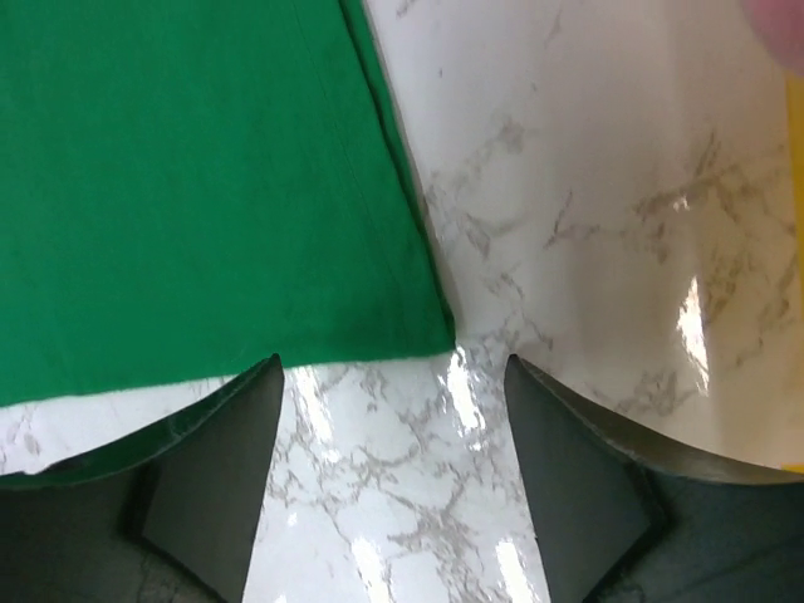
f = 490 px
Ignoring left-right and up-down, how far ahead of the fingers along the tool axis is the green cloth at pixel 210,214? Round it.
~2 inches
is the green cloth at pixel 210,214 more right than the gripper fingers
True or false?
False
